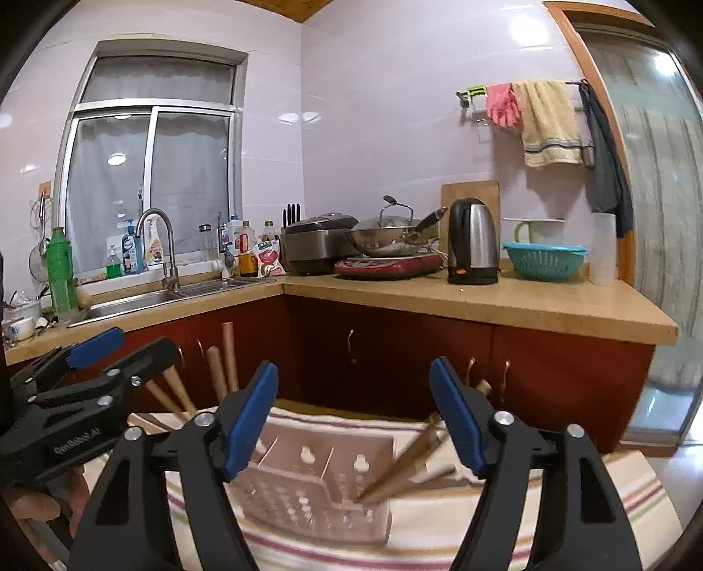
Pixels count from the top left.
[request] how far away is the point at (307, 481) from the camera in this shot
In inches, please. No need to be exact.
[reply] 7
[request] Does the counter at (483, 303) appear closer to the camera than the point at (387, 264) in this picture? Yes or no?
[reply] Yes.
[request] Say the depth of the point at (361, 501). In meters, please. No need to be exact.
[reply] 0.18
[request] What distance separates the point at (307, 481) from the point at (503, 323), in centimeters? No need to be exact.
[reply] 44
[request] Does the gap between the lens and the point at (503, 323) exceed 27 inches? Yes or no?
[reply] No.
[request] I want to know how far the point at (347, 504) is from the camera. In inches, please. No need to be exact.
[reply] 7
